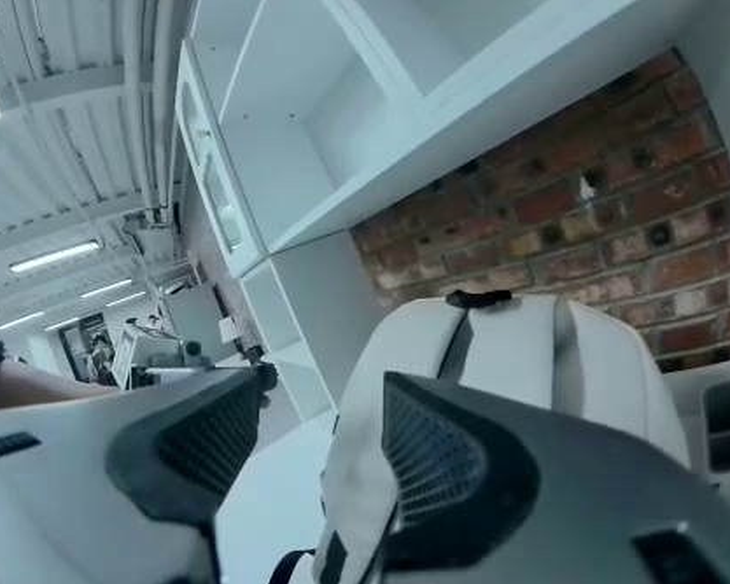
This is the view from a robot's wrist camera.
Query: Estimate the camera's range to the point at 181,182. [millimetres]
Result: 2168 mm
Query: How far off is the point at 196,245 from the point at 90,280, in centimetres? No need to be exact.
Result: 238 cm
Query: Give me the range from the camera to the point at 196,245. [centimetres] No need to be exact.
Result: 261 cm
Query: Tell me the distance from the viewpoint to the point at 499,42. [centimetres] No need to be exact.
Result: 12 cm
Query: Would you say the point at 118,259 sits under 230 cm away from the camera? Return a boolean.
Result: false
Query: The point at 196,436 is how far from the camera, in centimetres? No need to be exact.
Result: 6 cm
